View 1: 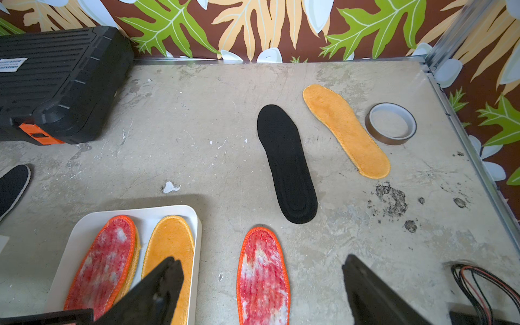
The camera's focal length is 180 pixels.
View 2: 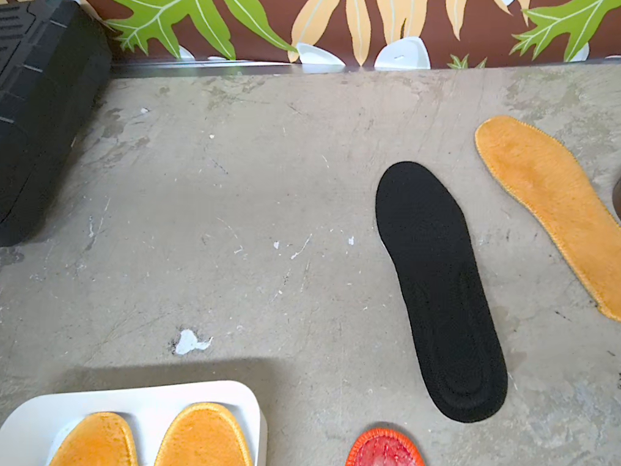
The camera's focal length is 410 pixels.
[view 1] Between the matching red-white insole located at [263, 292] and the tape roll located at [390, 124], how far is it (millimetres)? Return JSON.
{"estimate_mm": 372}
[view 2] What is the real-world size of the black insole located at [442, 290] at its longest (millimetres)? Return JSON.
{"estimate_mm": 237}
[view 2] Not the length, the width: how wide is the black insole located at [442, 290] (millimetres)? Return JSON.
{"estimate_mm": 66}
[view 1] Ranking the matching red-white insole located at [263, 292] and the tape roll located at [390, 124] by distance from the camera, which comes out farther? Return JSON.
{"estimate": "tape roll"}
